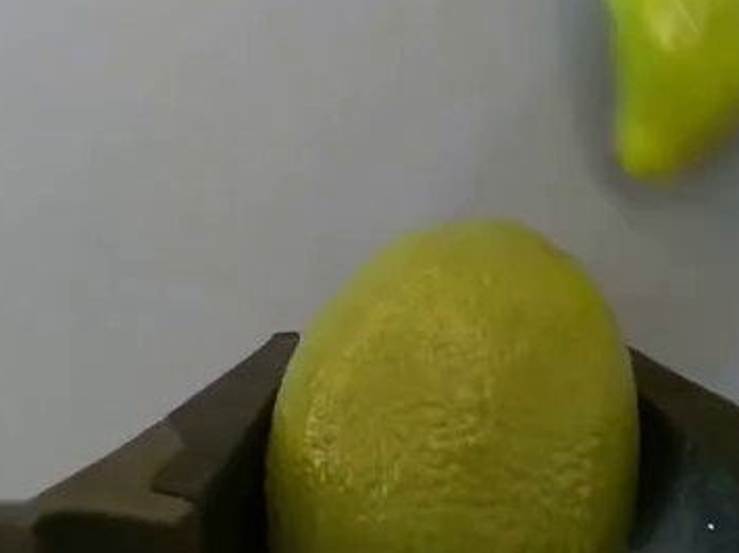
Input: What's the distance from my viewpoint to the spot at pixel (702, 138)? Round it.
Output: 10 centimeters
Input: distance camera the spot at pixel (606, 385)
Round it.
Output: 7 centimeters
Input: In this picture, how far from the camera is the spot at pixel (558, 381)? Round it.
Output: 7 centimeters
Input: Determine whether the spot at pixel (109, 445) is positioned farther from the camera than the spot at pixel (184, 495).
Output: yep
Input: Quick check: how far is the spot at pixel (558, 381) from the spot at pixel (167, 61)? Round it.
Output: 12 centimeters
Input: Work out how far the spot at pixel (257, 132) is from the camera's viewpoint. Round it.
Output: 14 centimeters
